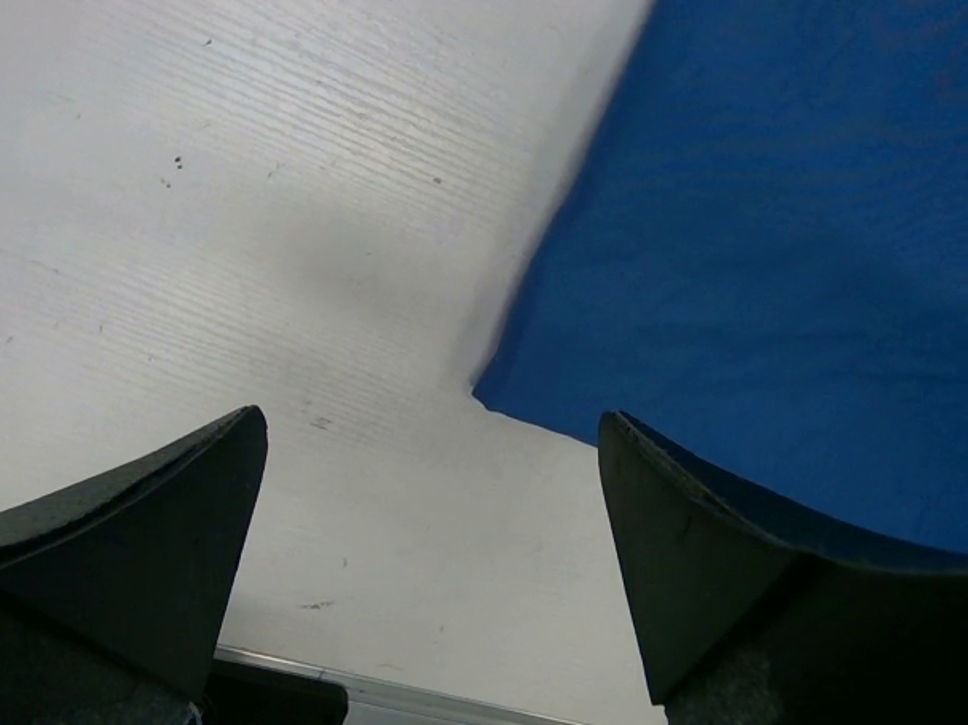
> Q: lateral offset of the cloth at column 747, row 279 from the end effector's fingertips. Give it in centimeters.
15.0 to the right
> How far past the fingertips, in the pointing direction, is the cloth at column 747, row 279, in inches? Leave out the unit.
5.8
